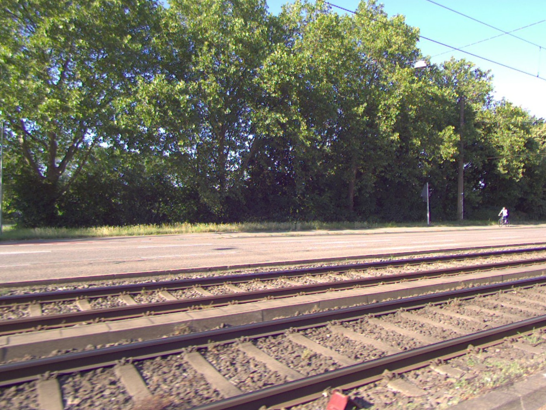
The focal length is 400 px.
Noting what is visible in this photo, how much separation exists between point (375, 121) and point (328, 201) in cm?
761

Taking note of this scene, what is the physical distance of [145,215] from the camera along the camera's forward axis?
1067 inches

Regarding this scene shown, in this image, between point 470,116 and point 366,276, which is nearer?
point 366,276

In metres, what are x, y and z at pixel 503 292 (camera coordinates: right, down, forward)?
(4.07, 1.48, 7.30)

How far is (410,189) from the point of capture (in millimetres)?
37227

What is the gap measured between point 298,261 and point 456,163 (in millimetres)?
33620

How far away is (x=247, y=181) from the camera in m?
33.0

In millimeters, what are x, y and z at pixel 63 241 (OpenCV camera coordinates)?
(-8580, 1460, 15848)

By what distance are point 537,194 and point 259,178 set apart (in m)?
34.9

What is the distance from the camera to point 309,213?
32.4m

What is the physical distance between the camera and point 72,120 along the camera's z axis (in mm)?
17853

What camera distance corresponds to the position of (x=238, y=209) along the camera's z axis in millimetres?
30106

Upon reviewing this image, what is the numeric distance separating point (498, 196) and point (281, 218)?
85.9 feet

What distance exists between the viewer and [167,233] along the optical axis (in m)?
20.4

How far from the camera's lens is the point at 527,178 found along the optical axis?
43.8 metres

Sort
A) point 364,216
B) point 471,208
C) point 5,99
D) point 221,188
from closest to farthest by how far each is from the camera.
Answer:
1. point 5,99
2. point 221,188
3. point 364,216
4. point 471,208

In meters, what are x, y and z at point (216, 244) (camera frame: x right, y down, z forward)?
(-2.11, 1.42, 14.66)

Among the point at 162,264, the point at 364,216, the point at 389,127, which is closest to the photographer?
the point at 162,264

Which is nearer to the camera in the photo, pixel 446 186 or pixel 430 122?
pixel 430 122

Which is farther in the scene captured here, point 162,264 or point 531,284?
point 162,264

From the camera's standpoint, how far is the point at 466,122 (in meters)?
35.4

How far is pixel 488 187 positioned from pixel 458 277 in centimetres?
4182

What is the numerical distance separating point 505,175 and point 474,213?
5.19 metres
